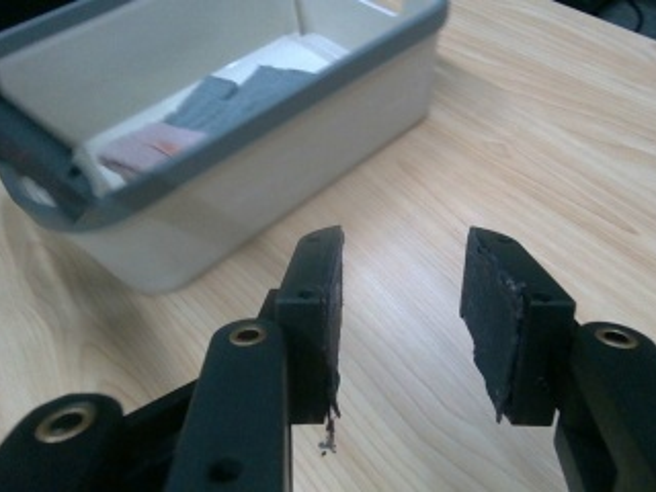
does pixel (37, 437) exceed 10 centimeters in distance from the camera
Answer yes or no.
No.
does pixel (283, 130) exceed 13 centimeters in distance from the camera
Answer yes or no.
Yes.
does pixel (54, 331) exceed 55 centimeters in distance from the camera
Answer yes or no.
No.
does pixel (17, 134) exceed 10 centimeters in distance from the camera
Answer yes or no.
Yes.
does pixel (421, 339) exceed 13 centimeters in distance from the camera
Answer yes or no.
Yes.
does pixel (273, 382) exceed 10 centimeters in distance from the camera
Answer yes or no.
No.
